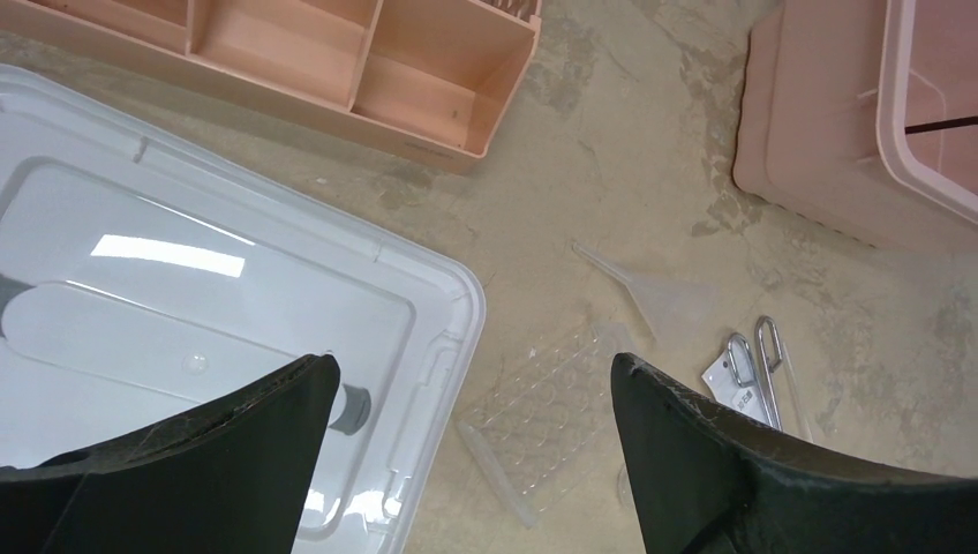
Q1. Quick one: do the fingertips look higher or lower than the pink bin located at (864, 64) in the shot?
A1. The fingertips are lower in the shot.

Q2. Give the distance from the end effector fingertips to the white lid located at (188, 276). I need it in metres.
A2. Roughly 0.204 metres.

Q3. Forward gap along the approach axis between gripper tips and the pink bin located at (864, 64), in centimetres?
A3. The pink bin located at (864, 64): 24.8 centimetres.

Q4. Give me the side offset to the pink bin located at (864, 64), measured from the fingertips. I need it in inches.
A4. Roughly 10.1 inches right.

